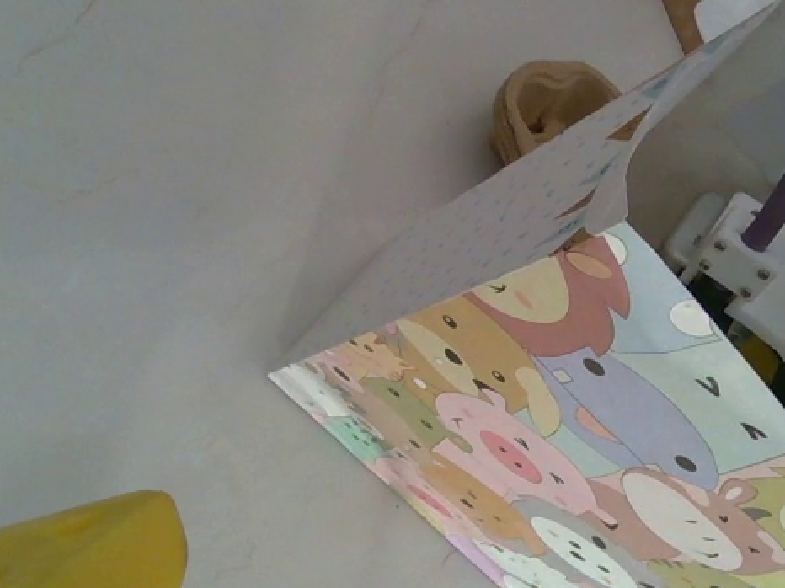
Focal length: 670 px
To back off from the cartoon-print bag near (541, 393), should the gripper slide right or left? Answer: left
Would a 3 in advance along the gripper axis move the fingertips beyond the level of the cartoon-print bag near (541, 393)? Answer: no
